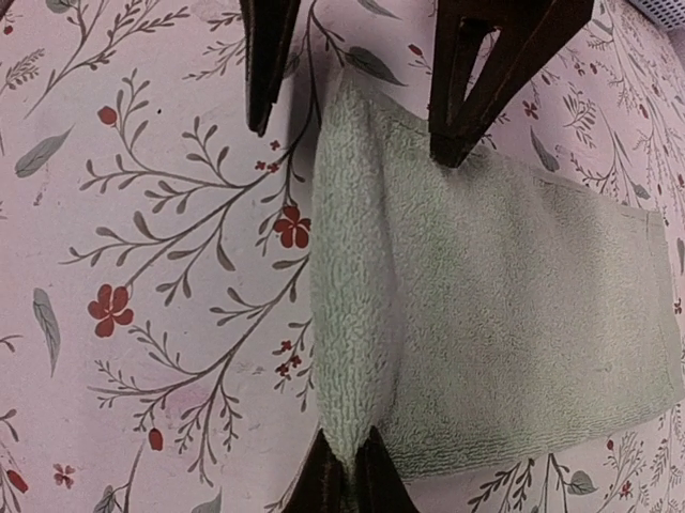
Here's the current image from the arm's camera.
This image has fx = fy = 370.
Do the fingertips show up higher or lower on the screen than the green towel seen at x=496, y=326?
Lower
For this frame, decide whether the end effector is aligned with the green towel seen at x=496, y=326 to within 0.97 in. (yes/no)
No
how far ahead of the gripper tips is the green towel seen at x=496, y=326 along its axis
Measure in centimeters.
4.8 cm
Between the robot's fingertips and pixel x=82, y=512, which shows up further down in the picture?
Pixel x=82, y=512
